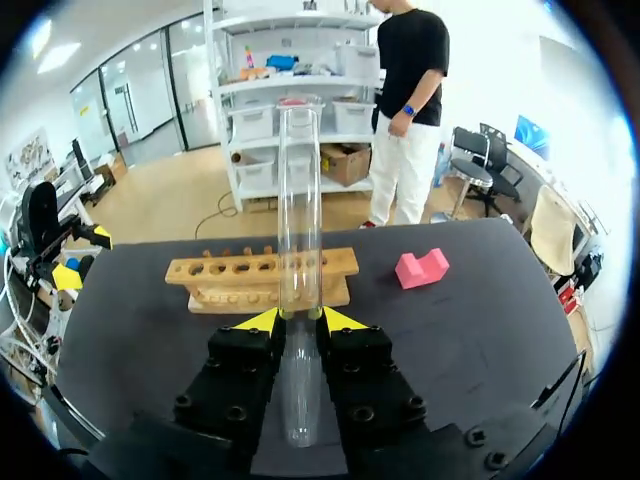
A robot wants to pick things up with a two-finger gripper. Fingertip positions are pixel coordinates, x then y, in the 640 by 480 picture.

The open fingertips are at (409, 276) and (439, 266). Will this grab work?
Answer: No

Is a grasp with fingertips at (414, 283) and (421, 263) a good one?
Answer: No

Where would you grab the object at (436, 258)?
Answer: [[411, 293], [423, 255]]

